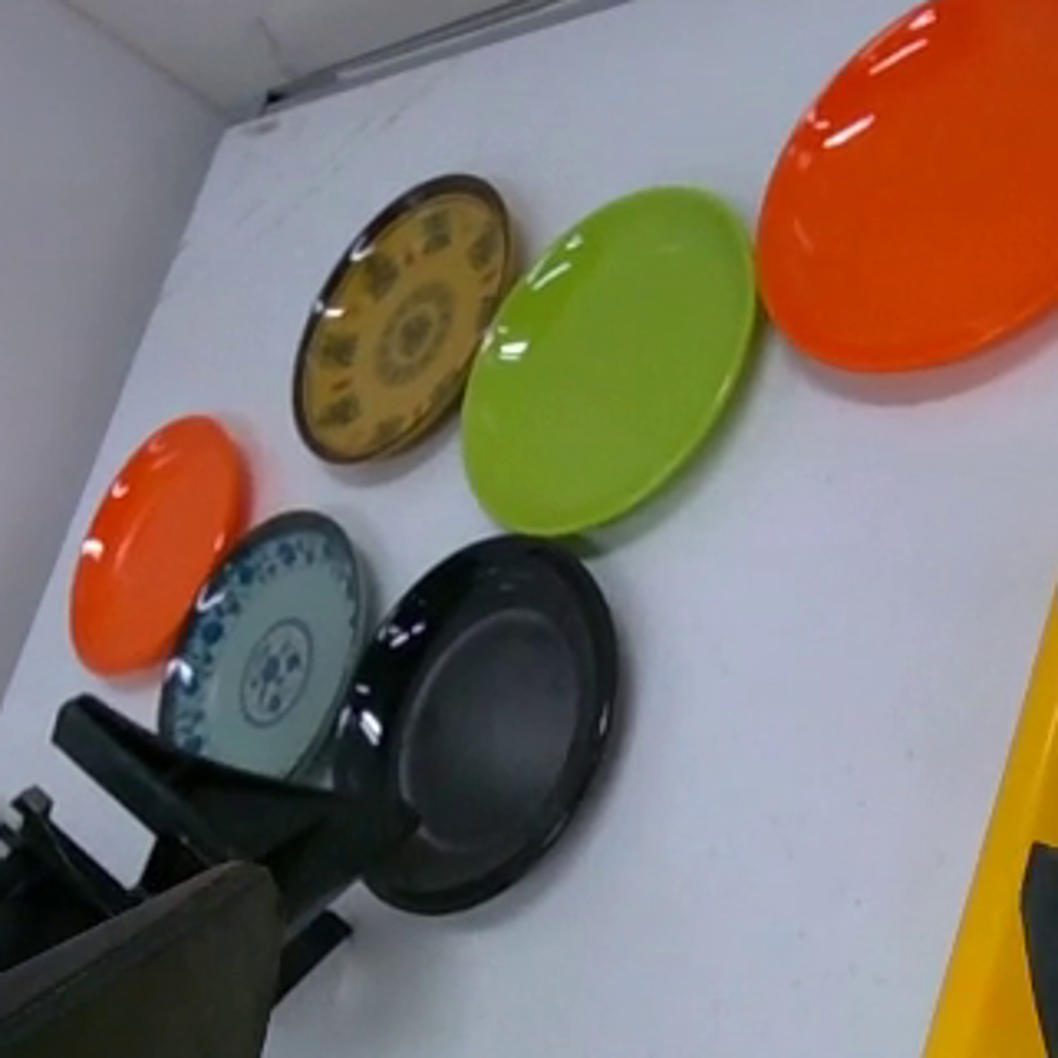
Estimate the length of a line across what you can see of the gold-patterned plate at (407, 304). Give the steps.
Actual span ≈ 15.1 cm
Edges: (337, 463), (462, 176)
Span in pixels = sqrt((462 - 337)^2 + (463 - 176)^2) = 313 px
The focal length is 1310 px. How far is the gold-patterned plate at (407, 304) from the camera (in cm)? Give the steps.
Depth = focal length * actual span / span in pixels = 1310 * 15.1 / 313 = 63.2 cm
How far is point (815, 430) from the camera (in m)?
0.45
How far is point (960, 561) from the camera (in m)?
0.40
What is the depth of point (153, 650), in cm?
66.7
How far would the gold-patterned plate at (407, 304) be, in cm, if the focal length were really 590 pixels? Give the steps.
Depth = focal length * actual span / span in pixels = 590 * 15.1 / 313 = 28.5 cm
